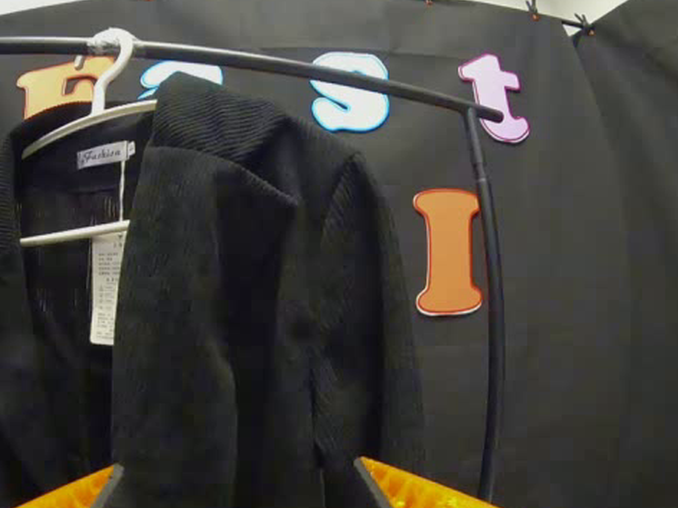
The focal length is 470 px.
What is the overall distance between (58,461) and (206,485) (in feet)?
0.466

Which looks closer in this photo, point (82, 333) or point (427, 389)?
point (82, 333)

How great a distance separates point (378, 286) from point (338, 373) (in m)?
0.056

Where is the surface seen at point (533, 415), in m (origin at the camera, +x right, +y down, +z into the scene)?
(0.499, 0.435, 1.000)

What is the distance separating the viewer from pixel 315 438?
0.226m

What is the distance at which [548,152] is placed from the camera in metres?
1.061

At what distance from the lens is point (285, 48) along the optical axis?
3.265 ft

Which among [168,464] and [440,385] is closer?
[168,464]

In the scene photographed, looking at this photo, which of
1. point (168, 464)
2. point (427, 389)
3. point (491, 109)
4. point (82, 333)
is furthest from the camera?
point (427, 389)

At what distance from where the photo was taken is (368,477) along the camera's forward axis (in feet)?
0.427

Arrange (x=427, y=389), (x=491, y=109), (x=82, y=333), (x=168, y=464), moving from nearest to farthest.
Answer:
(x=168, y=464) < (x=82, y=333) < (x=491, y=109) < (x=427, y=389)

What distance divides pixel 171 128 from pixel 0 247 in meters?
0.166

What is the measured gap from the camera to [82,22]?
938mm

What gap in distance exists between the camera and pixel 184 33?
969mm

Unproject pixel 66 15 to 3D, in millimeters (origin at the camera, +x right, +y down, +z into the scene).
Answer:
(-697, -760, 932)

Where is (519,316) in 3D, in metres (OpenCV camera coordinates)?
(0.428, 0.161, 1.013)

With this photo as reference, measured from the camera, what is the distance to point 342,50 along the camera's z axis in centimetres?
101.0

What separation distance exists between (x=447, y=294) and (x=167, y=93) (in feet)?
2.787

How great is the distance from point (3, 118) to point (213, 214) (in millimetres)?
1011

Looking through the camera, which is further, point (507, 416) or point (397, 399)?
point (507, 416)

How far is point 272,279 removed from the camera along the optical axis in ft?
0.814

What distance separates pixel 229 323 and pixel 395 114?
909 millimetres

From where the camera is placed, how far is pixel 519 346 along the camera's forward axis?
100.7cm
